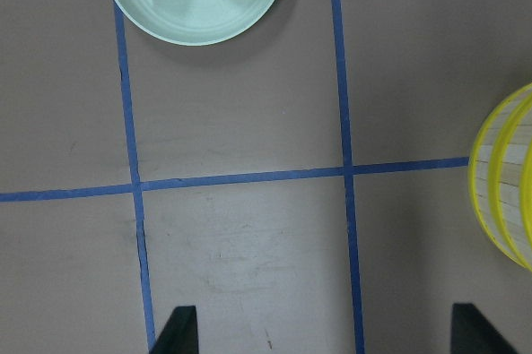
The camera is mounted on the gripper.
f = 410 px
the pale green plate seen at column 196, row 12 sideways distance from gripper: 11 centimeters left.
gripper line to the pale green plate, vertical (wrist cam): 19 centimeters up.
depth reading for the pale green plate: 45 centimeters.
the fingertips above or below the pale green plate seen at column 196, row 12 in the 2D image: Below.
